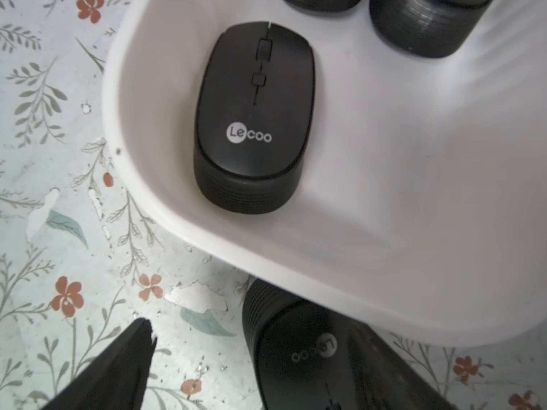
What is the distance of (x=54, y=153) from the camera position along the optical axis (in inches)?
5.11

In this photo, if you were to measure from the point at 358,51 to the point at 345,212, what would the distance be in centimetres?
9.6

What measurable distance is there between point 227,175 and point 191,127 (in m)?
0.037

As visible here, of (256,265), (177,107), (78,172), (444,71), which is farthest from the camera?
(444,71)

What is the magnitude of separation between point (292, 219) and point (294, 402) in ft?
0.259

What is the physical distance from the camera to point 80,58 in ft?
0.444

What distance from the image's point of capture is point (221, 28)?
13.6cm

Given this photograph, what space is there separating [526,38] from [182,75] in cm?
17.6

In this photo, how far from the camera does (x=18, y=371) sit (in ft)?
0.395

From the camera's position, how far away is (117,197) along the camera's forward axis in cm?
13.2

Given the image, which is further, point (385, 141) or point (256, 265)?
point (385, 141)

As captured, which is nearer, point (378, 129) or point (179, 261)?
point (179, 261)

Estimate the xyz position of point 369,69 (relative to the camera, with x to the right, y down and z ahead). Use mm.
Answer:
(60, -80, 157)

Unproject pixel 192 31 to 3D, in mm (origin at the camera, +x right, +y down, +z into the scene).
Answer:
(-39, -77, 109)

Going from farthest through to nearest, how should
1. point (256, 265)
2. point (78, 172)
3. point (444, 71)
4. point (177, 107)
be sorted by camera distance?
point (444, 71), point (78, 172), point (177, 107), point (256, 265)

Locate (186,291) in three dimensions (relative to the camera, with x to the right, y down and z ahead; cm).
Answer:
(-4.9, 4.5, 13.3)

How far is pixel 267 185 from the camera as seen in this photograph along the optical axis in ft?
0.374

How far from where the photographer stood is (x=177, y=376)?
130 mm

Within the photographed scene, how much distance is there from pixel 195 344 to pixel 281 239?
72 mm

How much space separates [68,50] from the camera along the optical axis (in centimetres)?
13.5

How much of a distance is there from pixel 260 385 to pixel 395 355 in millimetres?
58

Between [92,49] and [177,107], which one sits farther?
[92,49]

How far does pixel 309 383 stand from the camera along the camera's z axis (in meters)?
0.106
